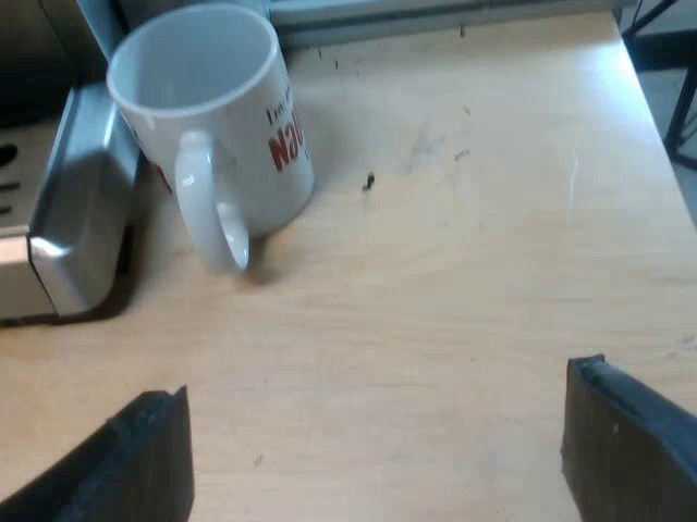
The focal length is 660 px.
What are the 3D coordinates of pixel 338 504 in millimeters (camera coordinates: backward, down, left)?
(-275, 95, 8)

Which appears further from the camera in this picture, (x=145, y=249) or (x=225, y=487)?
(x=145, y=249)

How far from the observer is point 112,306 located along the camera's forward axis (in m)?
0.350

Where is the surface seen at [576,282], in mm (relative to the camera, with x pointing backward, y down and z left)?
(-320, 4, -104)

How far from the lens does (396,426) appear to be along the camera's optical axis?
29.0cm

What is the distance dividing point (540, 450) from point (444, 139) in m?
0.190

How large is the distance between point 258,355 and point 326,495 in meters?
0.077

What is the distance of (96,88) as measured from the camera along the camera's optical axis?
0.372 m

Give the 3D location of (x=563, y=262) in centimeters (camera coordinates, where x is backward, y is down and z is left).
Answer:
(-32.7, -0.5, -10.0)

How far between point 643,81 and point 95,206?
4.305 feet

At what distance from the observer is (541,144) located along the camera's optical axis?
37.5cm

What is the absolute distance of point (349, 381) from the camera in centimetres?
30.6

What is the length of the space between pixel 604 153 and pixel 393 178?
4.53 inches

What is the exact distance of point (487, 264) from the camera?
1.091ft

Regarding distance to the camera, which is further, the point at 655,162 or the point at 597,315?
the point at 655,162

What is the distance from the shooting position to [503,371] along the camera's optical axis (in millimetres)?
298

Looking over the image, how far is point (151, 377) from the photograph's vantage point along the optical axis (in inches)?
12.68

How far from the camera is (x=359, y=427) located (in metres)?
0.292

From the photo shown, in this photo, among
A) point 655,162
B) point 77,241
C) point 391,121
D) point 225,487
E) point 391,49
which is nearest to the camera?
point 225,487

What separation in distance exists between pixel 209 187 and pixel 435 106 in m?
0.177

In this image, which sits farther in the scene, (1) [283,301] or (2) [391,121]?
(2) [391,121]

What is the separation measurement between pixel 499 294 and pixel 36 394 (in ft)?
0.753

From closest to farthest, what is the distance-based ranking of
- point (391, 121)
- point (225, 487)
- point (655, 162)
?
point (225, 487), point (655, 162), point (391, 121)
